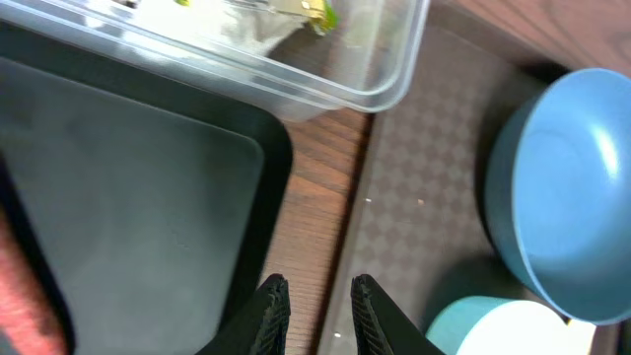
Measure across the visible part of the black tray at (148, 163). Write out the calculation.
Physical span ~ 14.9 cm
Edge pixels: (70, 329), (155, 75)
Apparent span = sqrt((155 - 70)**2 + (329 - 75)**2) = 268 px
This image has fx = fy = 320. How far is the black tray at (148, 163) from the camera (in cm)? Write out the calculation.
Depth = focal length * physical span / apparent span = 320 * 14.9 / 268 = 17.8 cm
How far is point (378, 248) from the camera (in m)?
0.24
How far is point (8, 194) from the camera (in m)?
0.17
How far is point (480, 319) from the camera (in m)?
0.21
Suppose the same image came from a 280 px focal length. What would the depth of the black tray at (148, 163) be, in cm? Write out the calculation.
Depth = focal length * physical span / apparent span = 280 * 14.9 / 268 = 15.6 cm
